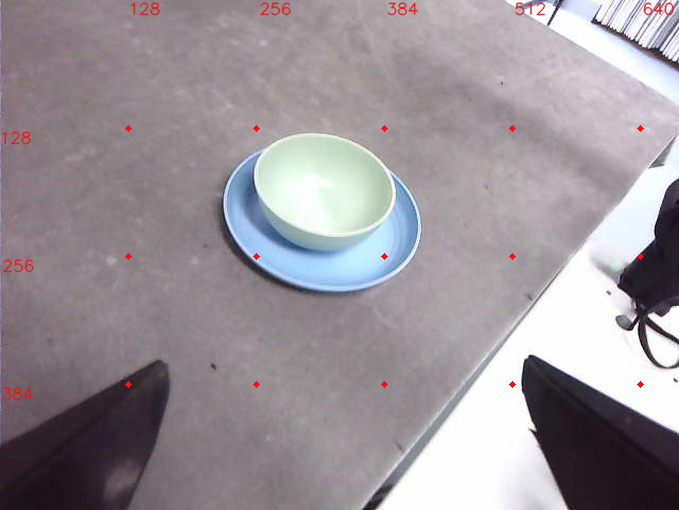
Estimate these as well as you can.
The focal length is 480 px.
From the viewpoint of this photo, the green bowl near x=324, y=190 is 52 cm away.
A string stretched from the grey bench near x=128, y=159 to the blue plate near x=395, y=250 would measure 29 cm.
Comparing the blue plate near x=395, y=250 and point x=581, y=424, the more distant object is the blue plate near x=395, y=250.
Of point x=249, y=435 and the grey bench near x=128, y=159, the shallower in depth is point x=249, y=435.
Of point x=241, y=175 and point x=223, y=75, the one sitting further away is point x=223, y=75.
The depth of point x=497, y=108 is 72 cm.
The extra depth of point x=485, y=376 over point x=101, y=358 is 6 cm.
